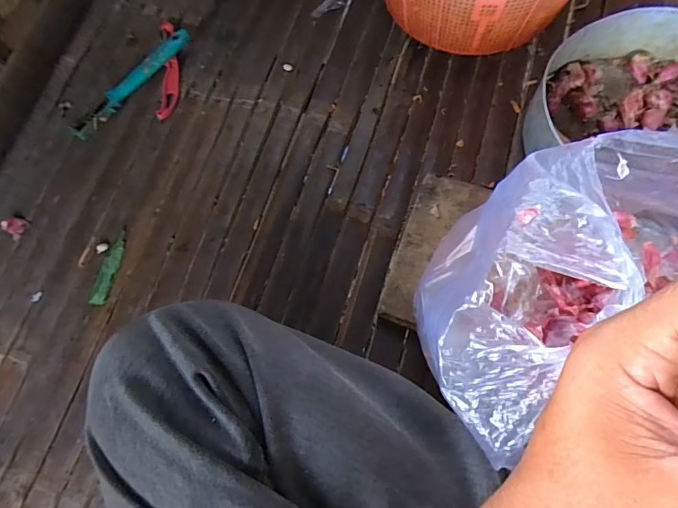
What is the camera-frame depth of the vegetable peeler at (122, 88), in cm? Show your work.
Edges: (182, 28), (82, 139)
Physical size parallel to the image plane ≈ 17.1 cm
Apparent size = √((182 − 82)² + (139 − 28)²) = 149 px
Focal length ≈ 440 px
Distance from the camera = focal length × physical size ÷ apparent size = 440 × 17.1 ÷ 149 = 50.5 cm
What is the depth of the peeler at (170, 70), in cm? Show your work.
Edges: (168, 21), (164, 120)
Physical size parallel to the image plane ≈ 11.7 cm
Apparent size = √((168 − 164)² + (120 − 21)²) = 99 px
Distance from the camera = focal length × physical size ÷ apparent size = 440 × 11.7 ÷ 99 = 52.0 cm
